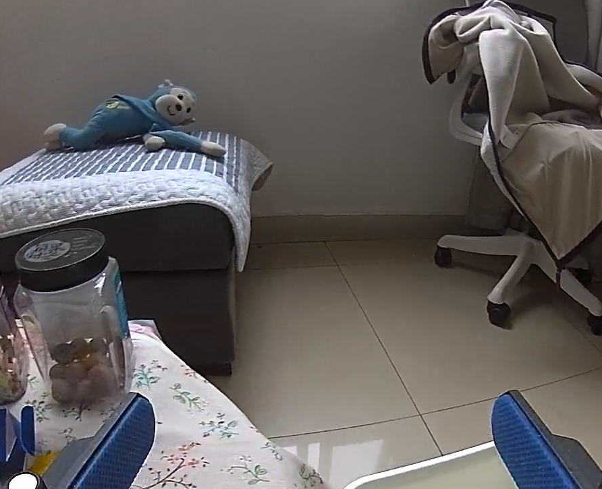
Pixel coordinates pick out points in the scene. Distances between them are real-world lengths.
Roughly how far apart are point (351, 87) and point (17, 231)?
38.57 inches

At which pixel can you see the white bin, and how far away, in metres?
[468, 469], 0.332 metres

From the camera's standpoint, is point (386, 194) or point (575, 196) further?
point (386, 194)

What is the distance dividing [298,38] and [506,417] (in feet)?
3.93

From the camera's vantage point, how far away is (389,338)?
0.92 m

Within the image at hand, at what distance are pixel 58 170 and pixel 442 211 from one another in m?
1.22

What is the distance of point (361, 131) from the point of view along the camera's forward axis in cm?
125.8

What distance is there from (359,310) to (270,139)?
0.57m

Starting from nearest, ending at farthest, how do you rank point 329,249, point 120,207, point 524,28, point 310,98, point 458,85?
point 120,207
point 524,28
point 458,85
point 310,98
point 329,249

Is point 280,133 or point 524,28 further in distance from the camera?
point 280,133

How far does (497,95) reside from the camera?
759 millimetres

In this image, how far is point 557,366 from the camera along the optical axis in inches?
32.34

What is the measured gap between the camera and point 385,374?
31.83 inches

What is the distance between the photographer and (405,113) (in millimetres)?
1256

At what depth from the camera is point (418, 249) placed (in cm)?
135.7

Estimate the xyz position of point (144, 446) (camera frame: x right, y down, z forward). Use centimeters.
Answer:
(-4.4, 5.4, 9.9)

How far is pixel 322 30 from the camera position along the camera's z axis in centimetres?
110.5

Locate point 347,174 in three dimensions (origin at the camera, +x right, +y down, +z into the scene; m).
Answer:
(0.145, -0.224, 1.311)
